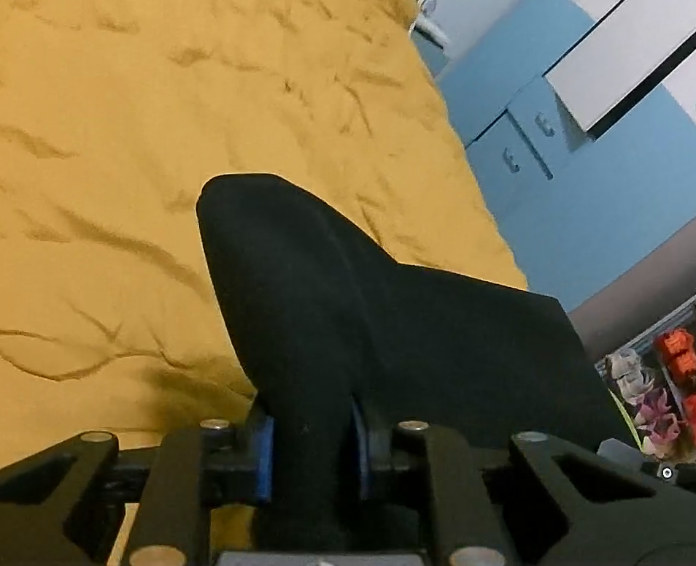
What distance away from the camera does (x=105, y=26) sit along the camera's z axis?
1.364 ft

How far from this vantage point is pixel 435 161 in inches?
28.09

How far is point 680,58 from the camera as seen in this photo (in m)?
1.258

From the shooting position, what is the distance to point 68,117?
0.327 meters

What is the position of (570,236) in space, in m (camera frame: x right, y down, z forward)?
(0.653, -0.133, 1.497)

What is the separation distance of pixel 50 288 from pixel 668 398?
1.626 metres

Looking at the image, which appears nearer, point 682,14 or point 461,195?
point 461,195

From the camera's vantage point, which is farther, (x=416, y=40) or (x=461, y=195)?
(x=416, y=40)

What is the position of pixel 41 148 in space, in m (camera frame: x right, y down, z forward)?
(-0.194, -0.085, 0.298)

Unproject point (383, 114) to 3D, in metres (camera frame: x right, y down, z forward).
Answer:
(0.048, -0.221, 0.690)

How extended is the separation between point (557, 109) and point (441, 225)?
1.280 meters

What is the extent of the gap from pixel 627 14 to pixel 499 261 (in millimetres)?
1356

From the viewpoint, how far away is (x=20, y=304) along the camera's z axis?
0.235 meters

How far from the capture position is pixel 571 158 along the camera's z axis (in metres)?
1.536

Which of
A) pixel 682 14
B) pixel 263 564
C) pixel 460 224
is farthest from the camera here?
pixel 682 14

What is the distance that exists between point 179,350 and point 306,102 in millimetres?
367

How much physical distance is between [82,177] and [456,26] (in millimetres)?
1994

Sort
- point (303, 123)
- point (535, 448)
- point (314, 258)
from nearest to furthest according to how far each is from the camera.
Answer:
point (535, 448) < point (314, 258) < point (303, 123)

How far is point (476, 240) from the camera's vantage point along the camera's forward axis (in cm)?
64.1

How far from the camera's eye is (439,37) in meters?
1.592

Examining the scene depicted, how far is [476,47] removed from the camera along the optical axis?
2020 mm

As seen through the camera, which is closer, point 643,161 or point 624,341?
point 643,161

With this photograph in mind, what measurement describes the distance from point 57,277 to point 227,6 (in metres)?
0.472
